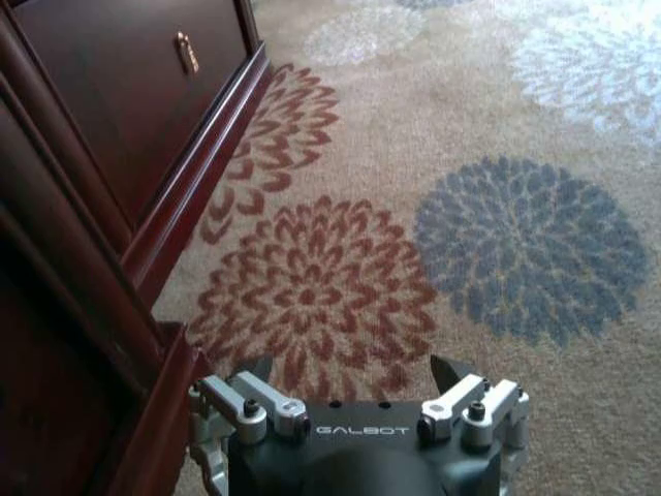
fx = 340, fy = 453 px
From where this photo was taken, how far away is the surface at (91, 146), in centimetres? 39.0 cm.
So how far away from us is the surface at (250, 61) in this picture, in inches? 29.7 in.
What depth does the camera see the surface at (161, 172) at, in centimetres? 50.2 cm.
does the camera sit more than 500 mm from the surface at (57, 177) No.
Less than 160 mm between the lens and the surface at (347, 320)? No.
